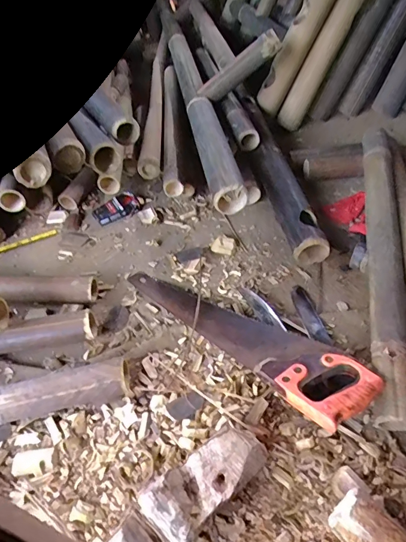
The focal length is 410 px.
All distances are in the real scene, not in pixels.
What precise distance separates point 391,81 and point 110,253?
3.154 feet

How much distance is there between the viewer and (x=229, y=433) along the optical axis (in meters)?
0.548

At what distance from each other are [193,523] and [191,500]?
0.025 metres

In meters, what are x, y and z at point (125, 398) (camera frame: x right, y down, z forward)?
(-0.123, 0.202, 0.647)

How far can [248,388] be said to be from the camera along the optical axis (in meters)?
0.643

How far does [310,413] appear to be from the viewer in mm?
554

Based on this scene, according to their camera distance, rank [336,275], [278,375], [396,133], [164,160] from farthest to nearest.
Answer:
[396,133], [164,160], [336,275], [278,375]

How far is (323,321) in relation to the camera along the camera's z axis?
0.727 m

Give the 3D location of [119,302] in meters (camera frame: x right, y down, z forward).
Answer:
(-0.164, 0.062, 0.803)

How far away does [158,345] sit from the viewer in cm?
71.9

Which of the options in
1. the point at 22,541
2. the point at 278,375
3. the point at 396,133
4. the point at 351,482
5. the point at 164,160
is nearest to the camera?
the point at 22,541

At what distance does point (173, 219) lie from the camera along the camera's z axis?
38.35 inches

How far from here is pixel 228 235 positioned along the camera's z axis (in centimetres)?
91.6

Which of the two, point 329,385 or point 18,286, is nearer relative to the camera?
point 329,385

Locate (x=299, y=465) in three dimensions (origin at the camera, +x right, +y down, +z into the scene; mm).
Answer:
(132, 267, 560)

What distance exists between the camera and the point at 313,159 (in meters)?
1.054

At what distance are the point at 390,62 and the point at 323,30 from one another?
0.257 m

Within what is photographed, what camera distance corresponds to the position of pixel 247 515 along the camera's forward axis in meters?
0.524

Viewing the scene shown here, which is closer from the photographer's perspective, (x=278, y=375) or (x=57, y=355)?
(x=278, y=375)

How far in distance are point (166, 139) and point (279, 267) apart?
18.47 inches

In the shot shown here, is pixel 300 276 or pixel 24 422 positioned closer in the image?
pixel 24 422

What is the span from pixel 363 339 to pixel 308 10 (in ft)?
2.748

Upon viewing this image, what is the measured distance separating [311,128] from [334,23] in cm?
27.6
